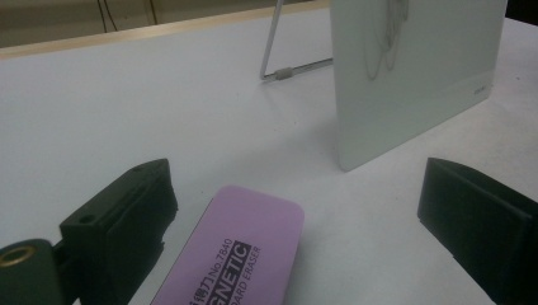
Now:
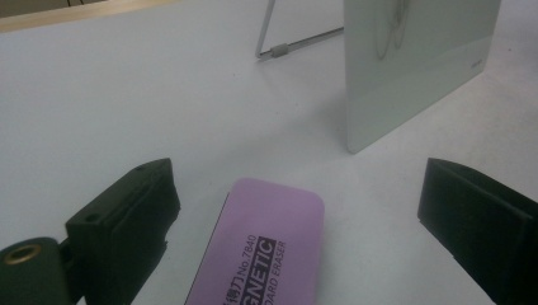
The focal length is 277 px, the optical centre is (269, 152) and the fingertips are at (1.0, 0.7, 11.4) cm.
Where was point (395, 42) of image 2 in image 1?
[386, 64]
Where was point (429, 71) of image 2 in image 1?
[427, 94]
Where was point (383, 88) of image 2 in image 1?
[376, 107]
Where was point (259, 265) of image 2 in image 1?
[231, 268]
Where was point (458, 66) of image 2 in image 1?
[460, 91]
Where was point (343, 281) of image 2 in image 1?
[322, 296]
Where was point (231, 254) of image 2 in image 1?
[205, 256]
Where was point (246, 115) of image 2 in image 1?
[245, 131]
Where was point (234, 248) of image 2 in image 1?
[209, 250]
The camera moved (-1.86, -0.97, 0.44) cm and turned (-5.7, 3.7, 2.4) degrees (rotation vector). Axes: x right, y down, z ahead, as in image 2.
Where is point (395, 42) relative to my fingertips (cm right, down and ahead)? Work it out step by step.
In image 1: (386, 64)
Lens distortion: small
Corrected for the turn = (386, 64) rotated by (5.7, -3.7, -2.4) degrees = (365, 31)
Parallax in x = 365 - 395 = -30 px
Pixels from centre = 365 - 269 = 96 px
Depth = (focal length * move right - pixels from centre * move ahead) / parallax = (277 * (-1.86) - 96 * 0.44) / (-30) = (-515.22 - 42.24) / (-30) = -557.46 / (-30) = 18.6 cm
Right of the camera ~ 8.6 cm
Down from the camera ~ -7.5 cm
Offset = (right, down, depth) - fingertips = (8.6, -7.5, 18.6) - (1.0, 0.7, 11.4) = (7.6, -8.2, 7.2) cm
Between the fingers? no
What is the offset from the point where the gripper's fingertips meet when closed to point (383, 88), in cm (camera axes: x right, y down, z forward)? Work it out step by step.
In image 1: (376, 107)
Lens distortion: small
Corrected for the turn = (376, 107) rotated by (5.7, -3.7, -2.4) degrees = (355, 75)
Parallax in x = 355 - 383 = -28 px
Pixels from centre = 355 - 269 = 86 px
Depth = (focal length * move right - pixels from centre * move ahead) / parallax = (277 * (-1.86) - 86 * 0.44) / (-28) = (-515.22 - 37.84) / (-28) = -553.06 / (-28) = 19.8 cm
Right of the camera ~ 8.3 cm
Down from the camera ~ -4.6 cm
Offset = (right, down, depth) - fingertips = (8.3, -4.6, 19.8) - (1.0, 0.7, 11.4) = (7.3, -5.3, 8.4) cm
Between the fingers? no
